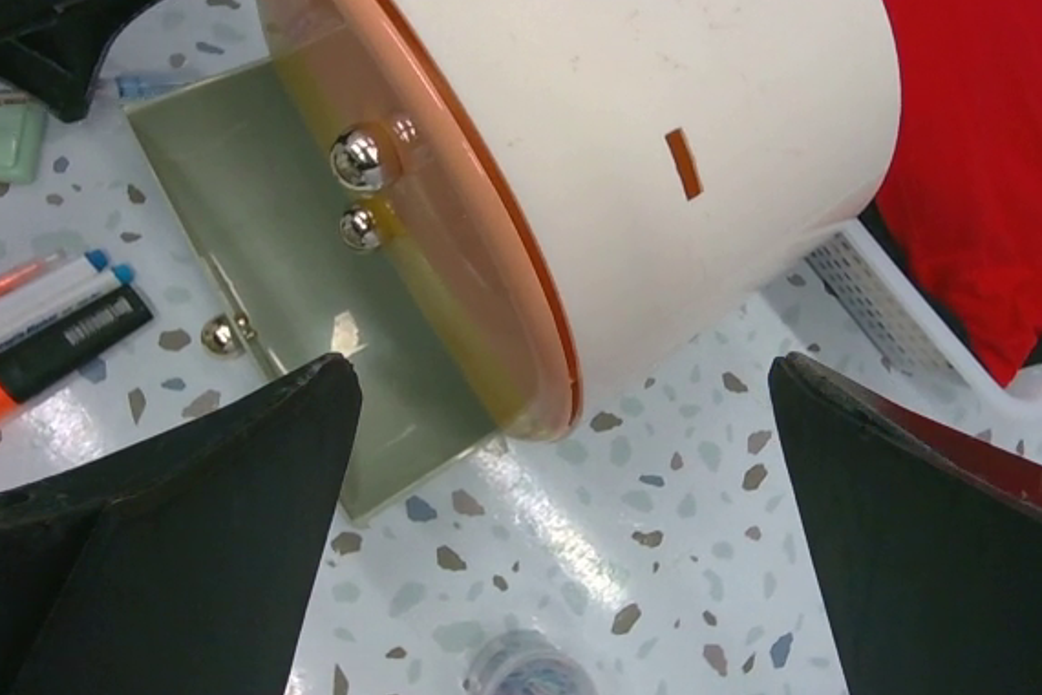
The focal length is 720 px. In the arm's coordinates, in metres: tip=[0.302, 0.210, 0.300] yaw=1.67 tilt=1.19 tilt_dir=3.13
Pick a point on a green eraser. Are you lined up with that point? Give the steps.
Green eraser: pixel (11, 154)
Going straight down, the gripper lands at: (454, 438)
Gap right in the image ≈ -0.238 m
Gap up in the image ≈ 0.150 m
Image right, in the arm's axes = (cos(yaw), sin(yaw)) = (cos(1.67), sin(1.67)) = (-0.099, 0.995)
Image up, in the arm's axes = (-sin(yaw), cos(yaw)) = (-0.995, -0.099)
Move = gap right · image right + gap up · image up = -0.238 · (-0.099, 0.995) + 0.150 · (-0.995, -0.099) = (-0.126, -0.252) m
Goal = tip + move = (0.302, 0.210) + (-0.126, -0.252) = (0.176, -0.042) m
Length of the move = √((-0.126)² + (-0.252)²) = 0.282 m
Lined up (within 0.02 m)? 0.282 ≥ 0.02, so no
